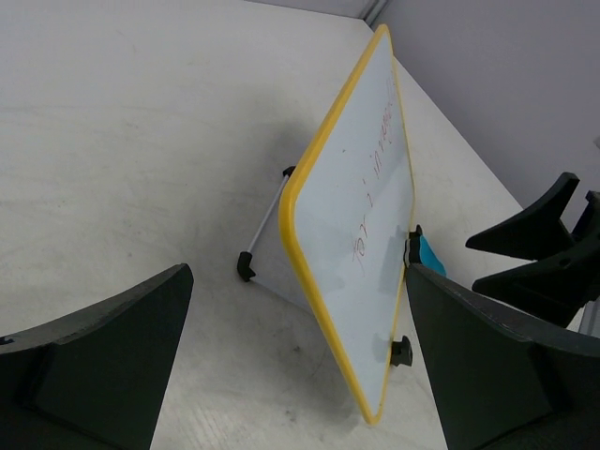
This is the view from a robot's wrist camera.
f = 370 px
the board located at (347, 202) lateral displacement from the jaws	29mm to the right
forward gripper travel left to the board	77mm
